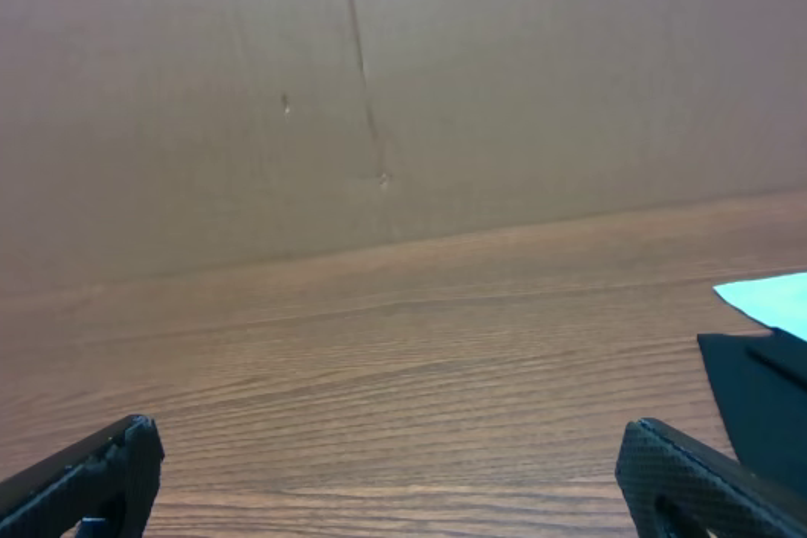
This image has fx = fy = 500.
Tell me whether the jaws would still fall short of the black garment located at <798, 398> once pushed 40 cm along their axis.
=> No.
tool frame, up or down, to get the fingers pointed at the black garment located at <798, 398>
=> Down.
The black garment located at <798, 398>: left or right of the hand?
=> Right.
